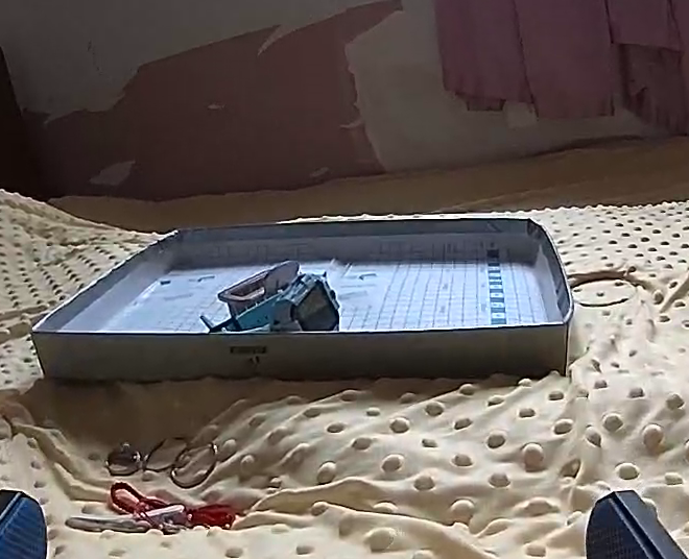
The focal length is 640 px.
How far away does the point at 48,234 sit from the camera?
2.521 feet

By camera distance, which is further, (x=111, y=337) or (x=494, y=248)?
(x=494, y=248)

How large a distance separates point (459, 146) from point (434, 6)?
307 millimetres

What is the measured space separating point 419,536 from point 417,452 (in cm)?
5.9

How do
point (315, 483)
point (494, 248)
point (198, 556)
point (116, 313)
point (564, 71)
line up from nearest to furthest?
1. point (198, 556)
2. point (315, 483)
3. point (116, 313)
4. point (494, 248)
5. point (564, 71)

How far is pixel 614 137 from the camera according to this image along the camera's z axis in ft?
4.11

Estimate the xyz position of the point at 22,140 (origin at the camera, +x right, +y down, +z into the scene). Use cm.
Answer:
(-79.8, -35.9, 143.7)

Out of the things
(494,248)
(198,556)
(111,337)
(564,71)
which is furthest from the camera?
(564,71)

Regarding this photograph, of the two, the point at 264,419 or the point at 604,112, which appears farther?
the point at 604,112

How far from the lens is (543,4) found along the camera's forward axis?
3.764ft

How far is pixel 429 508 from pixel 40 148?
1.59 metres

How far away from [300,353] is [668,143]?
1075mm

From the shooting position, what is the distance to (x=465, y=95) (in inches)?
50.00

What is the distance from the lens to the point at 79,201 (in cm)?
127.0

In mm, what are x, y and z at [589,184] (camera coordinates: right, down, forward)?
(437, -173, 1081)

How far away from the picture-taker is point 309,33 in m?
1.34

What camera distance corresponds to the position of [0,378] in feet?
1.41

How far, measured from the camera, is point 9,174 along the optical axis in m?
1.38

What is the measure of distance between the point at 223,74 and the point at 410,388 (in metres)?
1.23

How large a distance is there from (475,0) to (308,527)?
3.858 feet

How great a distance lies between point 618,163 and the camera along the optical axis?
1.12 meters

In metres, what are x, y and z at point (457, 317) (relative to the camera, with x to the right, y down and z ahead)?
(0.077, 0.025, 0.431)

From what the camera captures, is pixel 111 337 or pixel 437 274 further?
pixel 437 274
